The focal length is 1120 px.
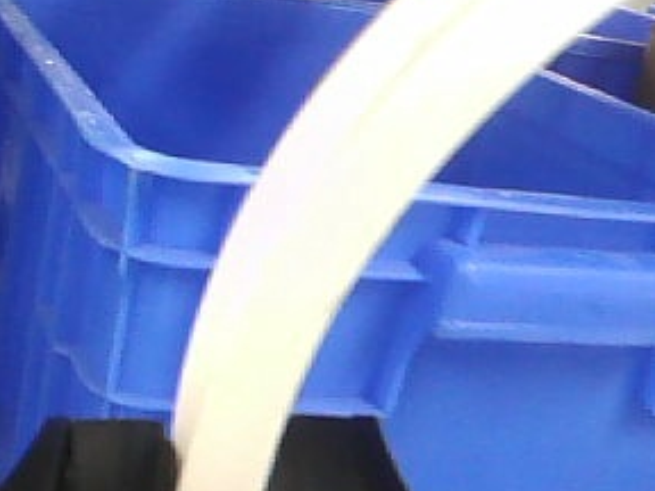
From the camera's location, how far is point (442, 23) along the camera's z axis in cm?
9.4

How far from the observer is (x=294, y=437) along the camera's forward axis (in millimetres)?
103

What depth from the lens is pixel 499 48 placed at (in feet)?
0.301

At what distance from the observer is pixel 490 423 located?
405mm

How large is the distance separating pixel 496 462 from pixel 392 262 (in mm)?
98

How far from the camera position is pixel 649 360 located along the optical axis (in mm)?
426

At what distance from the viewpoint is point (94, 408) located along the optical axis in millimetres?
344

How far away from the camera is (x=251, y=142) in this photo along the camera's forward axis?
0.774m

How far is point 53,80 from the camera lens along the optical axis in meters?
0.372

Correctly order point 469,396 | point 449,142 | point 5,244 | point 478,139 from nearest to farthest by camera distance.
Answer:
point 449,142
point 469,396
point 5,244
point 478,139

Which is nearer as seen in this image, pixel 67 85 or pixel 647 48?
pixel 67 85

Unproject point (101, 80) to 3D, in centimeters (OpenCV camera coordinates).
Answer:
(-14.5, -10.6, 71.2)

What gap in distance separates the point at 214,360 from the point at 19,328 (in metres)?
0.335

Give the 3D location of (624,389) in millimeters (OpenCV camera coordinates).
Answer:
(105, 51, 426)

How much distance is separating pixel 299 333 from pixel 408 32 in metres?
0.027

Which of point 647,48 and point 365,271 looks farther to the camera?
point 647,48

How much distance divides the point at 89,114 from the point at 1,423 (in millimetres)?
157
